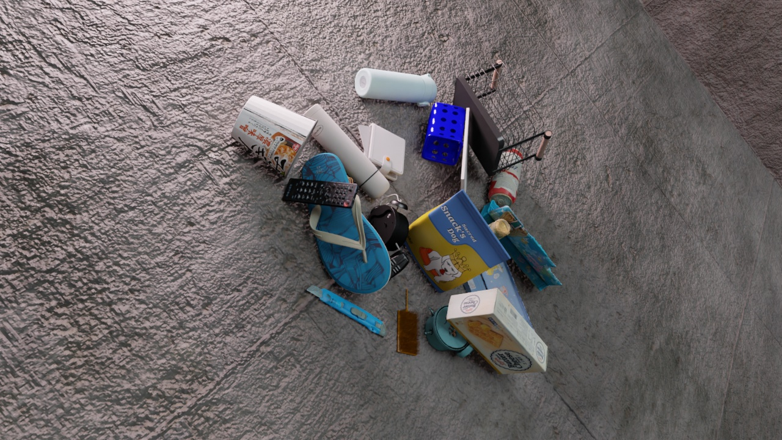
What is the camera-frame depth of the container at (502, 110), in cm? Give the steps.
Edge pixels: (496, 60), (540, 160)
Real size across the line of sight ≈ 26.2 cm
Size in pixels = √((540 − 496)² + (160 − 60)²) = 109 px
Focal length ≈ 560 px
Distance from the camera = focal length × real size / size in pixels = 560 × 26.2 / 109 = 134.6 cm
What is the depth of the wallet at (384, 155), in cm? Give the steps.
Edge pixels: (359, 125), (403, 173)
Real size across the line of sight ≈ 14.1 cm
Size in pixels = √((403 − 359)² + (173 − 125)²) = 65 px
Distance from the camera = focal length × real size / size in pixels = 560 × 14.1 / 65 = 121.5 cm
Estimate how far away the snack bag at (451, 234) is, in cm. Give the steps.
Edge pixels: (430, 210), (474, 277)
Real size across the line of sight ≈ 15.7 cm
Size in pixels = √((474 − 430)² + (277 − 210)²) = 80 px
Distance from the camera = focal length × real size / size in pixels = 560 × 15.7 / 80 = 109.9 cm
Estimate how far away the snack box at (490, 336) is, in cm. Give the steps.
Edge pixels: (463, 293), (534, 372)
Real size across the line of sight ≈ 20.2 cm
Size in pixels = √((534 − 463)² + (372 − 293)²) = 106 px
Distance from the camera = focal length × real size / size in pixels = 560 × 20.2 / 106 = 106.7 cm
